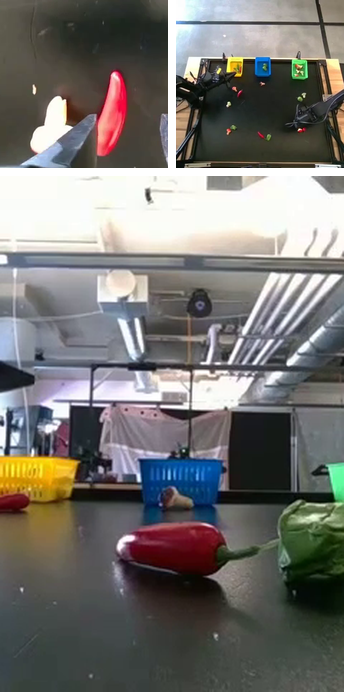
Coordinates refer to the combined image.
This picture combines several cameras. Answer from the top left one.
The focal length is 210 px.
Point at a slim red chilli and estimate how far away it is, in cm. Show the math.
Position in the image: (113, 113)
Endpoints: (101, 155), (123, 79)
Size in pixels = √((123 - 101)² + (155 - 79)²) = 79 px
True size ≈ 5.2 cm
Depth = focal length · true size / size in pixels = 210 · 5.2 / 79 = 13.8 cm
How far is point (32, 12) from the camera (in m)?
0.110
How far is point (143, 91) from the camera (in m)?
0.132
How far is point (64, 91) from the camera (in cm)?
13.4
